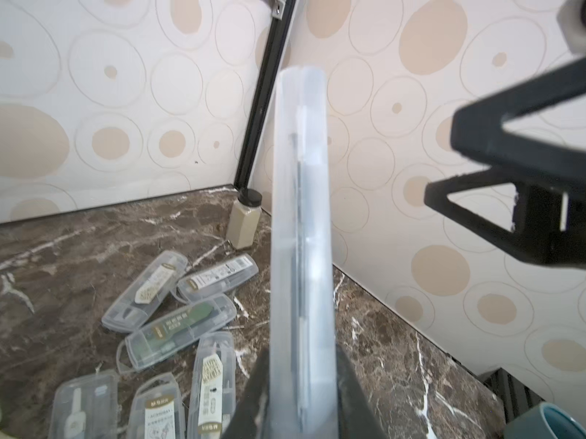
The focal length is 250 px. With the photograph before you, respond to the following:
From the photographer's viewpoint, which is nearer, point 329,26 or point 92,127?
point 92,127

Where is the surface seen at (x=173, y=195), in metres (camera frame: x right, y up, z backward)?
(-0.262, 0.049, -0.551)

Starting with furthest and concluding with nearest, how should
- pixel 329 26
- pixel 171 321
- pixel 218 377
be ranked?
pixel 329 26, pixel 171 321, pixel 218 377

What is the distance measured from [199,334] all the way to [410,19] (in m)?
0.58

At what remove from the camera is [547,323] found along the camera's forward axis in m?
0.41

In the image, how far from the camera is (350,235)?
1.933ft

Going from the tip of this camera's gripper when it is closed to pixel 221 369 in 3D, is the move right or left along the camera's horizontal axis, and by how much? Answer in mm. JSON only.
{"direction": "left", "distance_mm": 85}

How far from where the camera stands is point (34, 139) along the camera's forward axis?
370 mm

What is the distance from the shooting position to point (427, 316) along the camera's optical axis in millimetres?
524

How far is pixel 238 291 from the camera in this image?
40.1cm

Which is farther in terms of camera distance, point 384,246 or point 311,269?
point 384,246

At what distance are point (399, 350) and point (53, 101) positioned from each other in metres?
0.64

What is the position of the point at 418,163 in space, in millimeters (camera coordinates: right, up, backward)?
(245, 102, -469)

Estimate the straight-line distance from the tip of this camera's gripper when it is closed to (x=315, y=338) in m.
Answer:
0.03

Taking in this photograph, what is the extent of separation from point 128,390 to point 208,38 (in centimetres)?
53.2

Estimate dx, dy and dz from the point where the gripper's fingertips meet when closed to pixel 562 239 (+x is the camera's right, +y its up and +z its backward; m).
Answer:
(0.157, 0.039, -0.045)

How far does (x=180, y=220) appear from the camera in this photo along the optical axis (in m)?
0.49

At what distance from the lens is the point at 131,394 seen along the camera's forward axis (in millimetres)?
255

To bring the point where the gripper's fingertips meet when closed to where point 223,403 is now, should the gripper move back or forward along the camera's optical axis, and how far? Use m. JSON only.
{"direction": "forward", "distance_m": 0.170}

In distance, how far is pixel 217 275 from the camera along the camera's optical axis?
15.28 inches

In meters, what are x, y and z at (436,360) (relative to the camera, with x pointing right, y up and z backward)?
(0.254, -0.232, -0.425)

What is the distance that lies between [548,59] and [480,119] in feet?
1.44

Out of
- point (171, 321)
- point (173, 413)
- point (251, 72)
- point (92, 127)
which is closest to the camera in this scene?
point (173, 413)

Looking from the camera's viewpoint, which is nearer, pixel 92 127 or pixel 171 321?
pixel 171 321

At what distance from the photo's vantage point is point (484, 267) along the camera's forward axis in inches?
17.50

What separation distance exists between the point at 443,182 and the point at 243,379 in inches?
11.68

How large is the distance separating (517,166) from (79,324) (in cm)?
40.4
